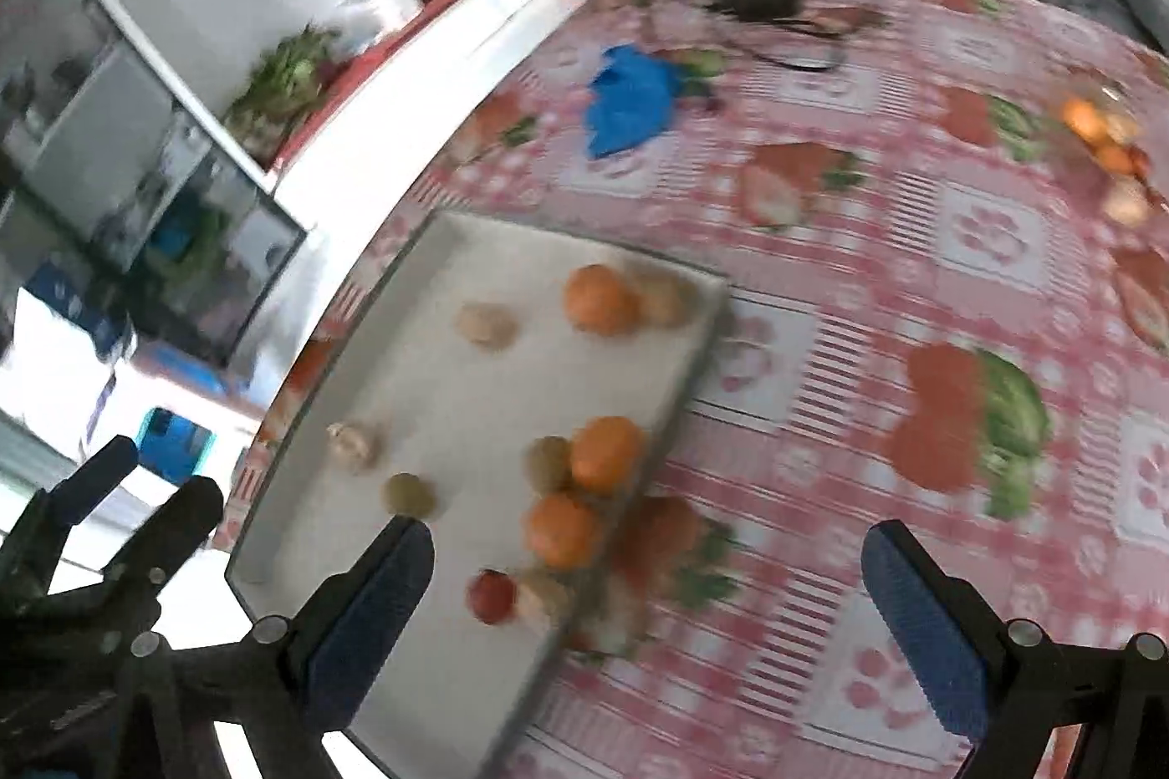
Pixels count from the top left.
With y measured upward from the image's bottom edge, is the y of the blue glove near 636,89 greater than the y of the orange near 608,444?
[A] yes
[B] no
A
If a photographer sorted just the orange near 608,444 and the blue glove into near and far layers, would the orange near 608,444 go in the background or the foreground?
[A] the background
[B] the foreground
B
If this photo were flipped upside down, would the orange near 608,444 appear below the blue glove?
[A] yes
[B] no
B
